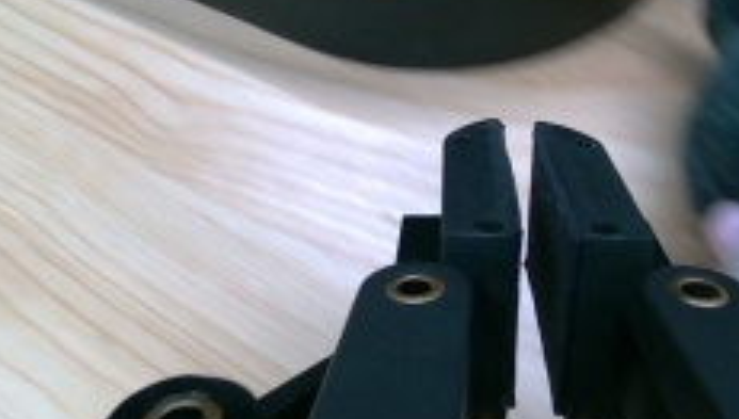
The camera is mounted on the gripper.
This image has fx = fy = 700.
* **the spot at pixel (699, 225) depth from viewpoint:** 0.145 metres.
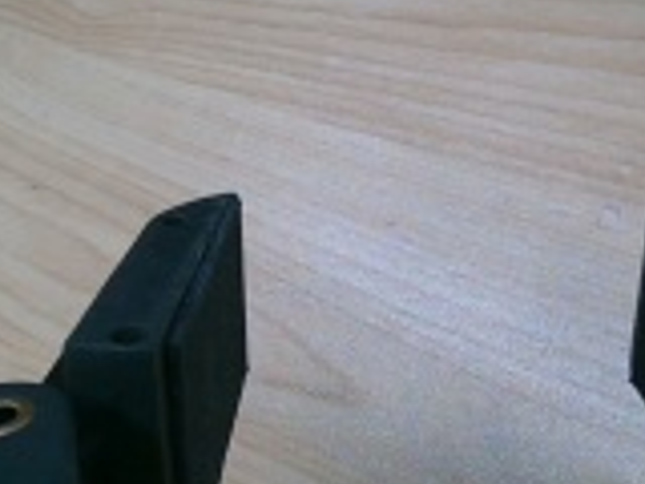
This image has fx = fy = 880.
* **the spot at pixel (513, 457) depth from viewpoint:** 0.125 metres.
